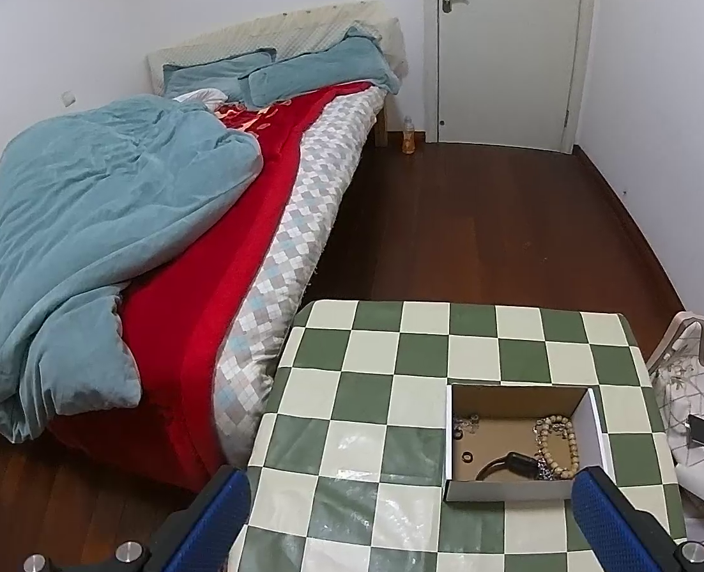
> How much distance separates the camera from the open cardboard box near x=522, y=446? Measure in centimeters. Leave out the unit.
42.1
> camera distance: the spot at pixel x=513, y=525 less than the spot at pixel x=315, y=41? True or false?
True
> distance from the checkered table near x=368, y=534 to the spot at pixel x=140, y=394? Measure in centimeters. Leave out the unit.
38.7
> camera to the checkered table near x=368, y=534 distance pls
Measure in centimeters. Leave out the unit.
37.1
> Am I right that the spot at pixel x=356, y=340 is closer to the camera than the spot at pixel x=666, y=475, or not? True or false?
False
